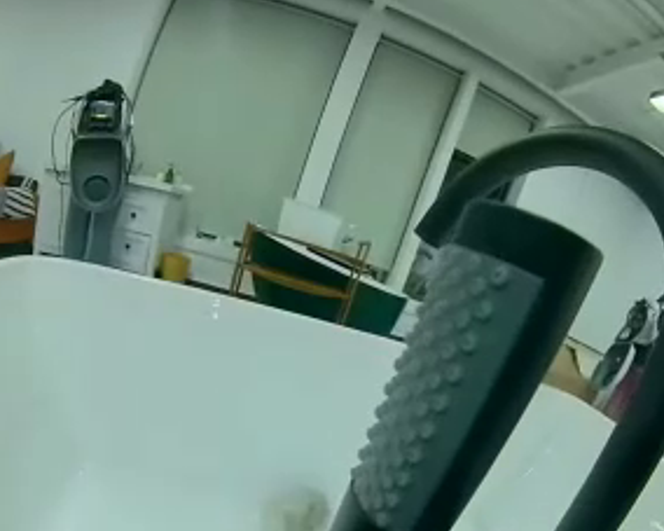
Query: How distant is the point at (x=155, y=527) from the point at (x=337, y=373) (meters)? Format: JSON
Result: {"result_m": 0.524}
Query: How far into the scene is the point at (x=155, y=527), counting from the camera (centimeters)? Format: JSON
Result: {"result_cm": 56.4}
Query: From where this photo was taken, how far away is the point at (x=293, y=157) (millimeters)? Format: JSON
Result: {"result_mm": 3120}
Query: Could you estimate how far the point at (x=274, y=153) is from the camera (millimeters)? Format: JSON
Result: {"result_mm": 3102}
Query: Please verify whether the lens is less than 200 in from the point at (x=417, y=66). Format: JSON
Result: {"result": true}
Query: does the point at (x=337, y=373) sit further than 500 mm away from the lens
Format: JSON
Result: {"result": true}
